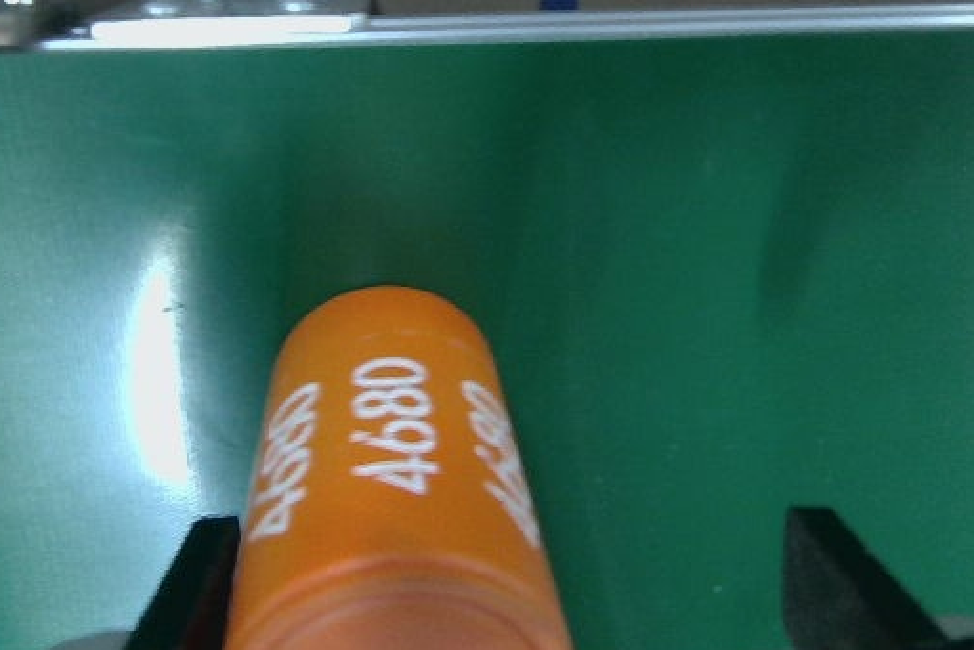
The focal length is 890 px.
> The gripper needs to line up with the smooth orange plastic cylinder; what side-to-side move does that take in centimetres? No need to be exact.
For the fingers to line up with the smooth orange plastic cylinder, the hand should shift 2 centimeters left.
